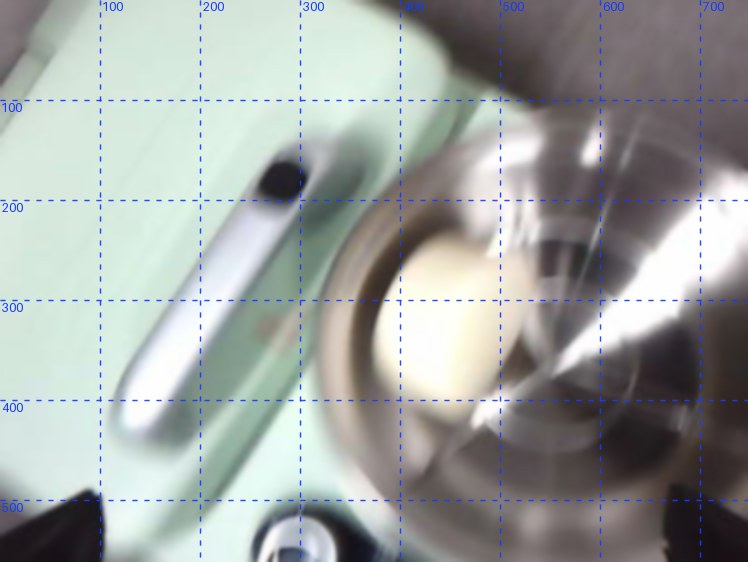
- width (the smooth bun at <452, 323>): 4.6 cm
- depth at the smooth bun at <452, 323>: 25.7 cm
